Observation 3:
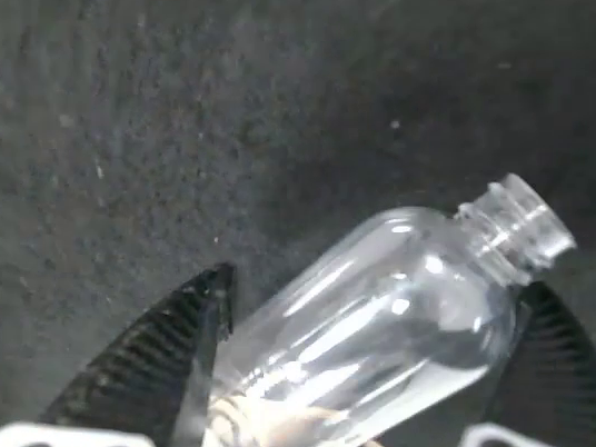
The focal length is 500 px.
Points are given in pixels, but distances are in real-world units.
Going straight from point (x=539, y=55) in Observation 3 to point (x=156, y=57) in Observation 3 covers 8 centimetres.
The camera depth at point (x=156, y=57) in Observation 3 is 10 centimetres.
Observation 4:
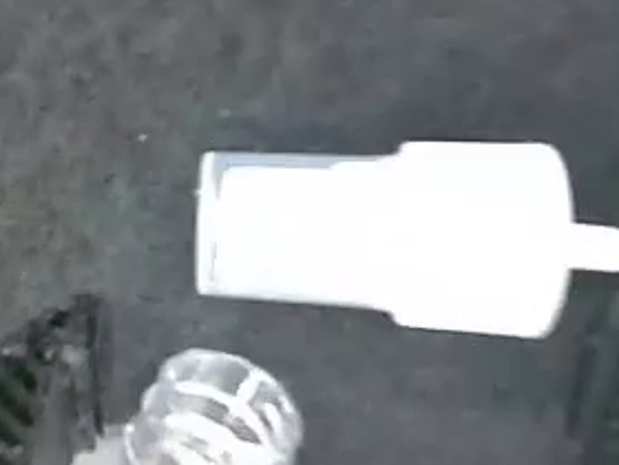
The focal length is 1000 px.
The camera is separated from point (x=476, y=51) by 12 centimetres.
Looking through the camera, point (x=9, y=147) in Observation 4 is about 12 centimetres away.
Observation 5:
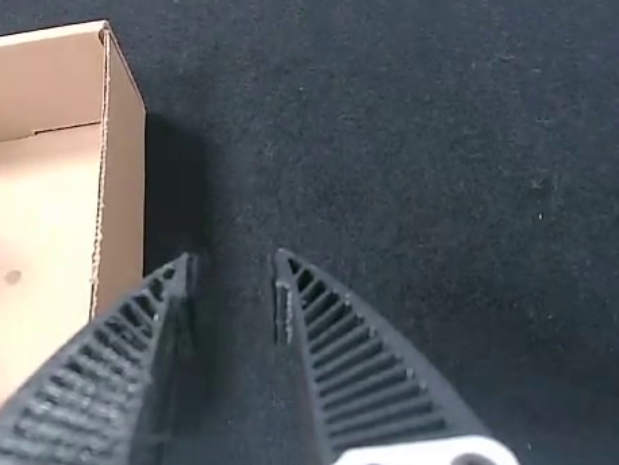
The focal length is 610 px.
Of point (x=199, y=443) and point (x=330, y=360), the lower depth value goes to point (x=330, y=360).
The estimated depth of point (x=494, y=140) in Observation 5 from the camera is 27 centimetres.
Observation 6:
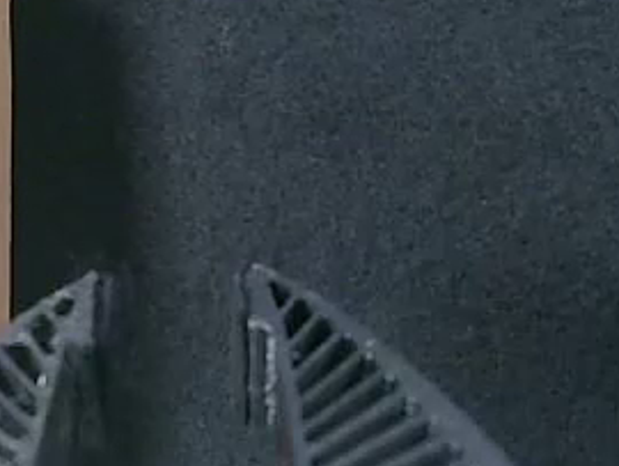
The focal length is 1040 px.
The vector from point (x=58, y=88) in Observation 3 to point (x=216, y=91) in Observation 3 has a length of 3 centimetres.
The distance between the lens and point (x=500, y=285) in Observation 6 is 25 centimetres.
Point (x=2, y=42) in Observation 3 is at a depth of 10 centimetres.
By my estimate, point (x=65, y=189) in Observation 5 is 27 centimetres from the camera.
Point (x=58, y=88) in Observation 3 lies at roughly 11 centimetres from the camera.
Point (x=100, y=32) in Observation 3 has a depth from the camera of 10 centimetres.
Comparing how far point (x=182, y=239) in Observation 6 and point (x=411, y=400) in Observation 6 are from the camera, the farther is point (x=182, y=239) in Observation 6.
